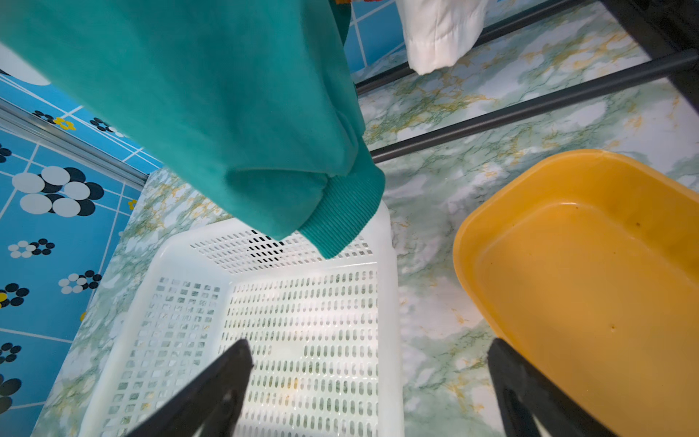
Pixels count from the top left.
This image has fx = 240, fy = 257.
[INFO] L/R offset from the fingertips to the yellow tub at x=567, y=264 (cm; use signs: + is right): +18.5
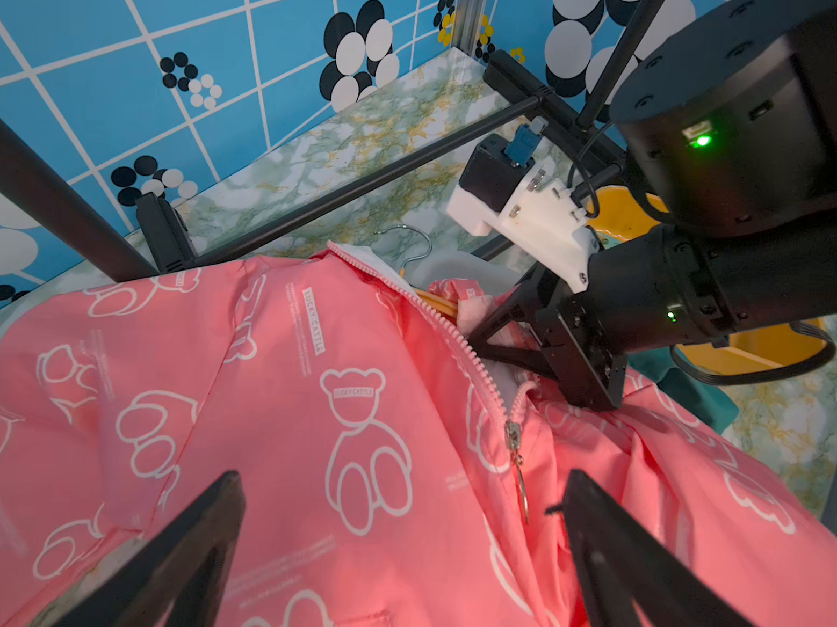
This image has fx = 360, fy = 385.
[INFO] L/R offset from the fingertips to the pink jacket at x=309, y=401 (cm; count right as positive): -4.6
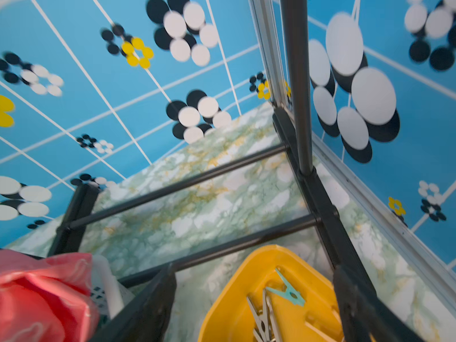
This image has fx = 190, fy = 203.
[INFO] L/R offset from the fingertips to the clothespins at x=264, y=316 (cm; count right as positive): +1.4
